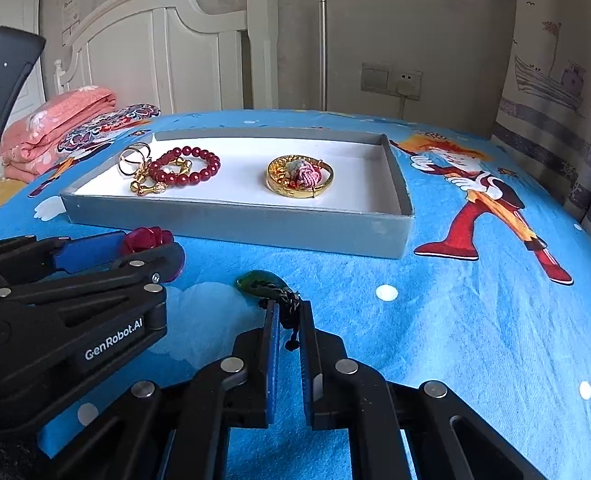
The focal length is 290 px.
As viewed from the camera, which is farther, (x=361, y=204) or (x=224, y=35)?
(x=224, y=35)

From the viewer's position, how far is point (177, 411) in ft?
0.195

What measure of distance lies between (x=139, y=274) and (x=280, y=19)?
0.919 m

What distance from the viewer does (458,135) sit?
1.511 ft

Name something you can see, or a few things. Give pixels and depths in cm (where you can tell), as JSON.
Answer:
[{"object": "blue cloth", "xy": [471, 329], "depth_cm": 12.8}, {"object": "green pendant", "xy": [261, 282]}]

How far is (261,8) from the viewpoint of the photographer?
0.630m

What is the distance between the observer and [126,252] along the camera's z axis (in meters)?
0.157

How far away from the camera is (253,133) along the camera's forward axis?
31.2 centimetres

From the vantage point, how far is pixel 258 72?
2.501 feet

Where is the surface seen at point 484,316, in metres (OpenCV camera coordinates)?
(0.109, 0.044, 0.134)

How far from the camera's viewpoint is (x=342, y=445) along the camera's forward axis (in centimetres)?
8.7

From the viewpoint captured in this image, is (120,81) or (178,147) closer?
(178,147)

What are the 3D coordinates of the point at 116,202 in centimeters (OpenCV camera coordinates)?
(-13.5, -2.9, 18.4)

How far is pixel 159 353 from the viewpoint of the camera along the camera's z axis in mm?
120

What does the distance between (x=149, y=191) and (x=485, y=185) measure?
35.9cm

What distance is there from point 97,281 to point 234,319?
7.2 cm

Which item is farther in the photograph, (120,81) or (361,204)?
(120,81)

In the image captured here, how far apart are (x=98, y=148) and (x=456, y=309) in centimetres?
55.5
